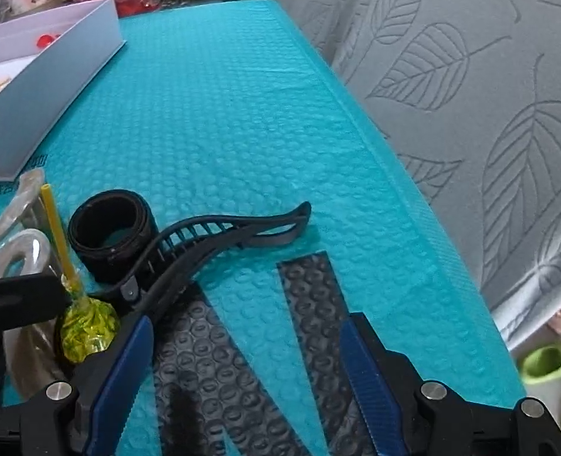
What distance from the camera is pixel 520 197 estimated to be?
9.63 inches

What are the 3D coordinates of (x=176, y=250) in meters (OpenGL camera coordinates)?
(-0.044, -0.010, -0.150)

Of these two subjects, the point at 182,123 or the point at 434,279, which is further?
the point at 182,123

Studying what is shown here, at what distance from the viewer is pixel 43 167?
21.0 cm

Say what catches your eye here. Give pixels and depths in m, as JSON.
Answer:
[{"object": "matt black plastic clip", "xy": [219, 238], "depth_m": 0.157}]

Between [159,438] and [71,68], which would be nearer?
[159,438]

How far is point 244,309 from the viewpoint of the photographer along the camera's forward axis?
153mm

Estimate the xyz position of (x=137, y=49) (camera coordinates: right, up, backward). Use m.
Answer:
(-0.144, 0.185, -0.319)

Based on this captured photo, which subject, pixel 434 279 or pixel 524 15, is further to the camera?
pixel 524 15

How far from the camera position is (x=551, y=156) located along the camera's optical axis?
0.219 meters

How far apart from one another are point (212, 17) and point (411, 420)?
1.339 feet

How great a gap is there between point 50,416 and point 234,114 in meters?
0.217

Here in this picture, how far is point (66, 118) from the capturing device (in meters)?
0.247

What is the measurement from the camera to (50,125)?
236 mm

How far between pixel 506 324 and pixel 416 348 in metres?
0.188

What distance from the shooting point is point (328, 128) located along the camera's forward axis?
0.736ft

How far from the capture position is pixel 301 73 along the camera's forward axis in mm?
268

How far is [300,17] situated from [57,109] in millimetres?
574
